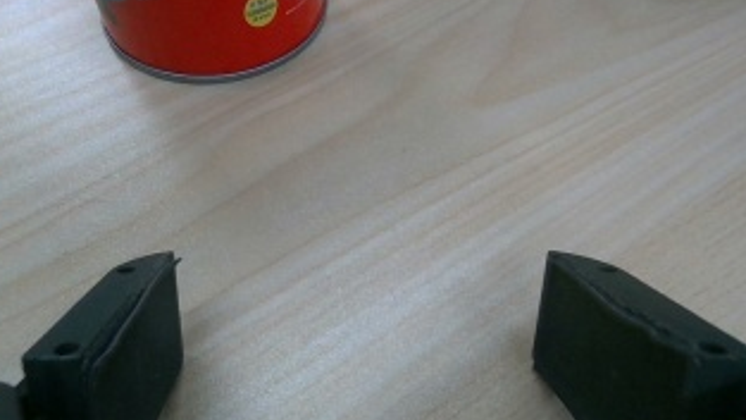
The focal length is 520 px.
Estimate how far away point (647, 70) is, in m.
0.15
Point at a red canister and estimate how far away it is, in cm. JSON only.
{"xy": [210, 17], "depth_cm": 12.8}
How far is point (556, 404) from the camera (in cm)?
10.5
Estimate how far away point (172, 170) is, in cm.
13.2
